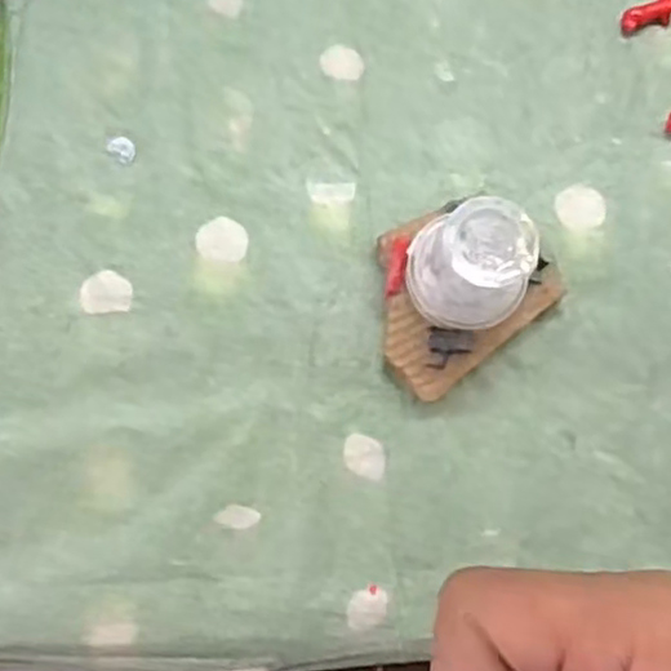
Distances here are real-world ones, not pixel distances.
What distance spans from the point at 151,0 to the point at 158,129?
0.168 feet

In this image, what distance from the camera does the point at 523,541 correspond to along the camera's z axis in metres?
0.275

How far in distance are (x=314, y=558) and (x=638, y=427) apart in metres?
0.115

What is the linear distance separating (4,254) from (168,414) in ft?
0.259

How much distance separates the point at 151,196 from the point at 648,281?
176 millimetres

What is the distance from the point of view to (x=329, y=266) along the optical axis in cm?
28.7

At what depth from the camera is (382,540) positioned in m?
0.275

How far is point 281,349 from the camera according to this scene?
281 millimetres

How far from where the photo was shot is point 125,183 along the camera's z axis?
290 millimetres

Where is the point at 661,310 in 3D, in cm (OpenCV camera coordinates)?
(11.2, -0.9, 29.0)

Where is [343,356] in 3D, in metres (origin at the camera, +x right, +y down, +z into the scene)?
(0.003, 0.007, 0.282)

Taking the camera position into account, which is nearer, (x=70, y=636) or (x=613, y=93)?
(x=70, y=636)

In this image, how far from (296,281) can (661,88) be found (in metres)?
0.152

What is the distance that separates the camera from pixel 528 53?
11.89 inches

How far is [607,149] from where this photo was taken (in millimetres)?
299

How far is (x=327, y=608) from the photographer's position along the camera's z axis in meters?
0.269

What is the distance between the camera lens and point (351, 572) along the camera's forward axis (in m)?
0.273

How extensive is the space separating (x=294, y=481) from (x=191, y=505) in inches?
1.33

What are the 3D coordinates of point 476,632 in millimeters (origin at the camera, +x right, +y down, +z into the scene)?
(32, 68, 198)

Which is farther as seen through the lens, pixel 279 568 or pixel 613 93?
pixel 613 93
